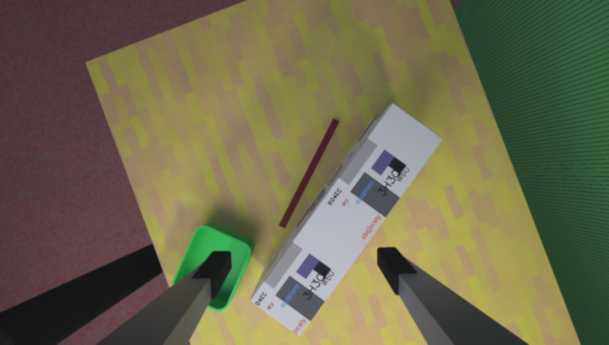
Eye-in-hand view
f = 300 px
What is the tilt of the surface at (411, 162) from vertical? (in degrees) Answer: 90
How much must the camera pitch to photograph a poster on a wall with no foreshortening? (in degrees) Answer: 89
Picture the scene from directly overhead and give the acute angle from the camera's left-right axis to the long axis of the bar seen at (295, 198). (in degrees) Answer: 63
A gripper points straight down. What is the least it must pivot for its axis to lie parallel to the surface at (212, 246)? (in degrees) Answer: 90
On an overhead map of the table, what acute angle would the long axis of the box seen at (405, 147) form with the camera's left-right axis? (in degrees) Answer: 54
